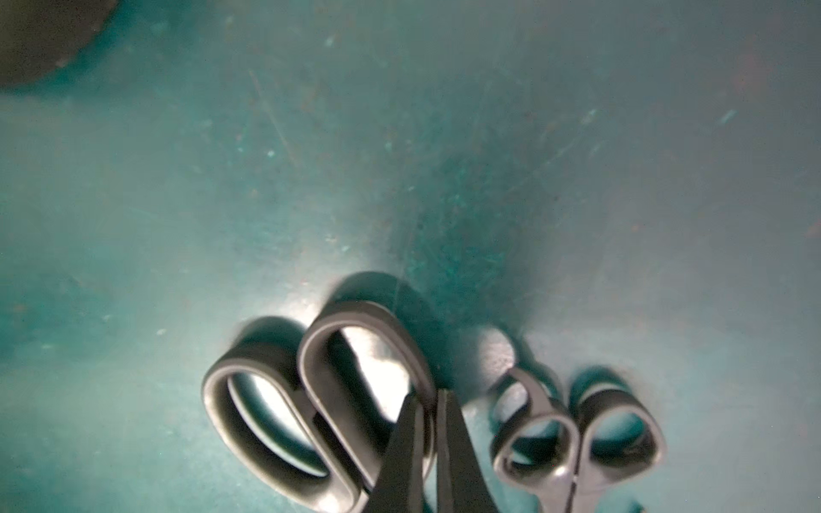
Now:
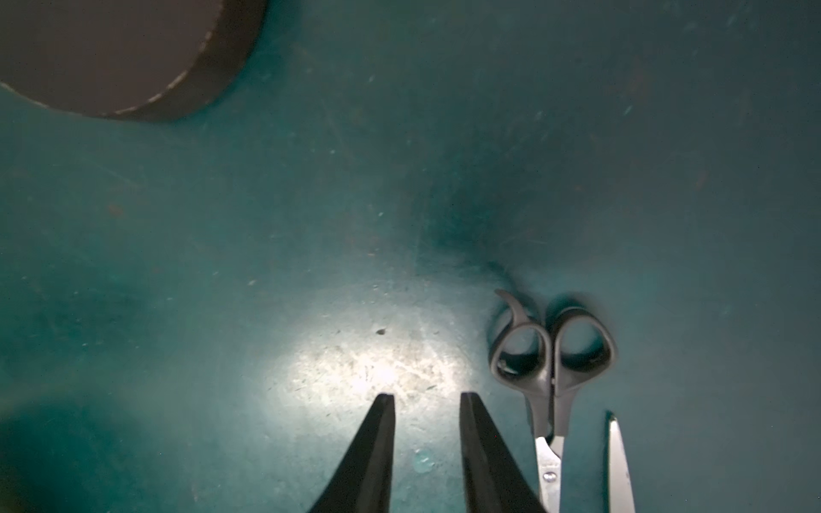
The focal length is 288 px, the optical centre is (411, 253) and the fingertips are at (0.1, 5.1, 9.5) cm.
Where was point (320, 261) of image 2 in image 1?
[257, 308]
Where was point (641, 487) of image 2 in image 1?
out of view
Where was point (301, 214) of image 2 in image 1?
[227, 241]
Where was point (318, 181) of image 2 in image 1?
[250, 196]
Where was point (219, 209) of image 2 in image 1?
[104, 227]
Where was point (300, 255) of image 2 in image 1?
[227, 299]
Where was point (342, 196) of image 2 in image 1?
[287, 219]
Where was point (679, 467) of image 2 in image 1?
out of view
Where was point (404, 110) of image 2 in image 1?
[383, 95]
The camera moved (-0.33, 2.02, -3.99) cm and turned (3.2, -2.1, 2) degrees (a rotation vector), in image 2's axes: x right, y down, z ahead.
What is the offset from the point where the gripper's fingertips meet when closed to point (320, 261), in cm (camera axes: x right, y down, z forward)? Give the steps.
In image 1: (257, 308)
Lens distortion: small
With the camera's turn undone = (257, 308) rotated by (-3.2, 2.1, -2) degrees = (271, 329)
Parallax in y = 329 - 261 = 68 px
Pixels from centre = 329 - 253 = 76 px
Depth = (focal length * move down - pixels from centre * move ahead) / parallax = (288 * 2.02 - 76 * (-3.99)) / 68 = (581.76 - (-303.24)) / 68 = 885 / 68 = 13.0 cm
Right of the camera = (x - centre x) * depth / focal length = (320 - 411) * 13.0 / 288 = -4.1 cm
Down from the camera = (y - centre y) * depth / focal length = (261 - 253) * 13.0 / 288 = 0.4 cm
From the fingertips = (right, down, depth) - fingertips = (-4.1, 0.4, 13.0) - (0.1, 5.1, 9.5) = (-4.2, -4.7, 3.5) cm
Would the fingertips close on that exact spot? no
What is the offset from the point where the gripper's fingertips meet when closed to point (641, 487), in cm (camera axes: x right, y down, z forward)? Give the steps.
In image 1: out of view, so can't triangulate
Depth by eye ~ 14.6 cm
Right of the camera ~ 11.7 cm
Down from the camera ~ 11.1 cm
From the fingertips = (right, down, depth) - fingertips = (11.7, 11.1, 14.6) - (0.1, 5.1, 9.5) = (11.6, 6.0, 5.1) cm
Would the fingertips close on that exact spot? no
